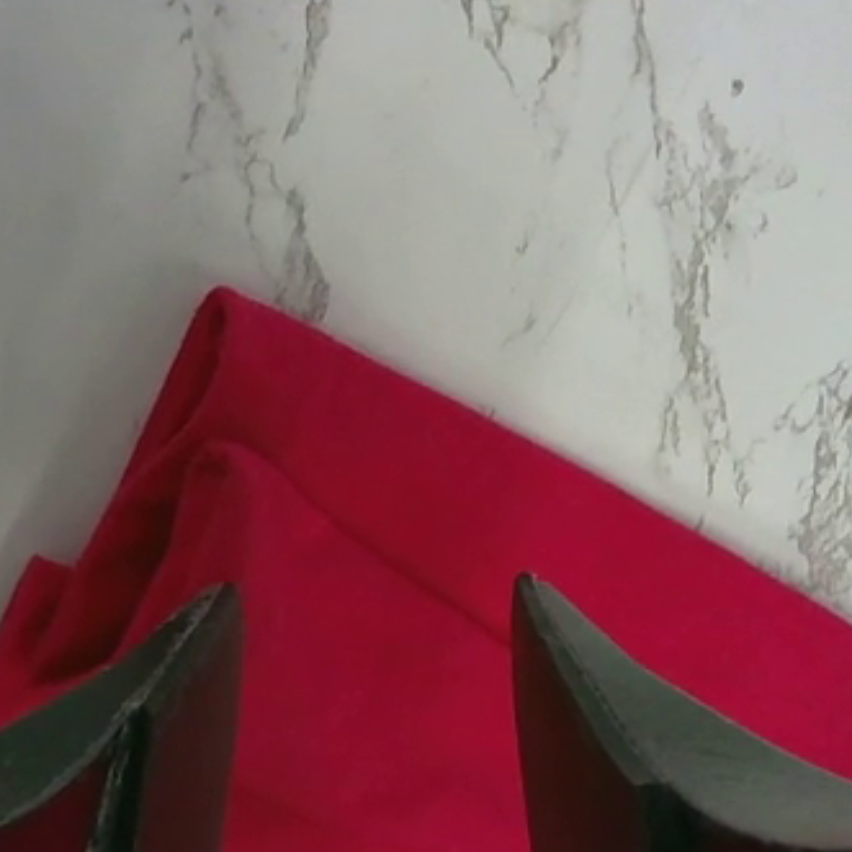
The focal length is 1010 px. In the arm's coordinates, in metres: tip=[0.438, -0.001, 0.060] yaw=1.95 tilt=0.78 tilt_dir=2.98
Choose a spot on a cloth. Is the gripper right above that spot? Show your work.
Cloth: pixel (395, 508)
Where the gripper would land: (285, 547)
Error right in the image ≈ 0.025 m
Error up in the image ≈ 0.003 m
Image right, in the arm's axes = (cos(yaw), sin(yaw)) = (cos(1.95), sin(1.95)) = (-0.370, 0.929)
Image up, in the arm's axes = (-sin(yaw), cos(yaw)) = (-0.929, -0.370)
Move = error right × image right + error up × image up = 0.025 × (-0.370, 0.929) + 0.003 × (-0.929, -0.370) = (-0.012, 0.022) m
New position = tip + move = (0.438, -0.001) + (-0.012, 0.022) = (0.426, 0.021) m
Length of the move = √((-0.012)² + 0.022²) = 0.025 m
Lined up (within 0.02 m)? 0.025 ≥ 0.02, so no
